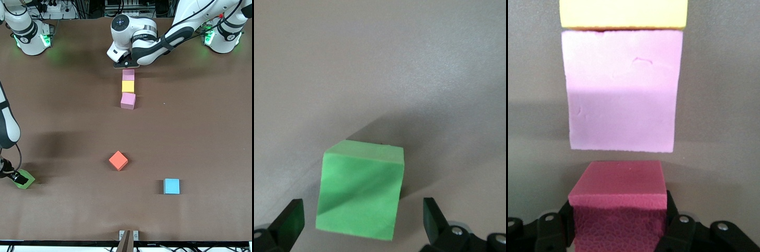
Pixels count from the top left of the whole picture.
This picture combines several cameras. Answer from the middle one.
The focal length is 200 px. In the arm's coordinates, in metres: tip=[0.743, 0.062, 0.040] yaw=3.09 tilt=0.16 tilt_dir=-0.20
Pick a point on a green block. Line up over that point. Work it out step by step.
Green block: pixel (360, 189)
Where the gripper would land: (364, 200)
Error right in the image ≈ 0.001 m
Error up in the image ≈ 0.015 m
Image right, in the arm's axes = (cos(yaw), sin(yaw)) = (cos(3.09), sin(3.09)) = (-0.999, 0.052)
Image up, in the arm's axes = (-sin(yaw), cos(yaw)) = (-0.052, -0.999)
Move = error right · image right + error up · image up = 0.001 · (-0.999, 0.052) + 0.015 · (-0.052, -0.999) = (-0.002, -0.015) m
Target = tip + move = (0.743, 0.062) + (-0.002, -0.015) = (0.741, 0.047) m
Distance to move = √((-0.002)² + (-0.015)²) = 0.015 m
Already lined up (within 0.02 m)? 0.015 < 0.02, so yes
